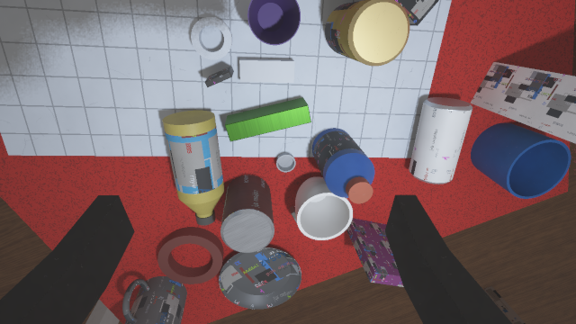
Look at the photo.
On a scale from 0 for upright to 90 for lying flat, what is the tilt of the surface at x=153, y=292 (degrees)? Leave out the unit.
0

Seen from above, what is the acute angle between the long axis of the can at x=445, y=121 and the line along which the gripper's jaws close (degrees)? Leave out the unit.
88

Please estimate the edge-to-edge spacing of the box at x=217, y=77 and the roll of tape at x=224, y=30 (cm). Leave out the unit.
1.6

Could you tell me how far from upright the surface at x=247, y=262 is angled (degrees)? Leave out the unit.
90

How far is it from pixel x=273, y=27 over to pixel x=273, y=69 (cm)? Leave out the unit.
5.5

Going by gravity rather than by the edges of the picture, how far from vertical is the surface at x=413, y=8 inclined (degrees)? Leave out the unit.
90

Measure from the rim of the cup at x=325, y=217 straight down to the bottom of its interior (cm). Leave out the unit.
7.9

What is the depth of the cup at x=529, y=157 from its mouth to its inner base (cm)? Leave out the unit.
8.0

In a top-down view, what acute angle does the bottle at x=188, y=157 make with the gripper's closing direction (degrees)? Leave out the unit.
88

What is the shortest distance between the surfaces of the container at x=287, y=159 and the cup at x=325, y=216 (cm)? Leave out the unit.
2.9

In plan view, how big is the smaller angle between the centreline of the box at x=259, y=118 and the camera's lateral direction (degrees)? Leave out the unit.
12

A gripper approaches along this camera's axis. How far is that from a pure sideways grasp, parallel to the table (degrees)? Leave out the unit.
64

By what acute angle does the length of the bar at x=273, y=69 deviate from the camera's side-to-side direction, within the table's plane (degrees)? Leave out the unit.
2

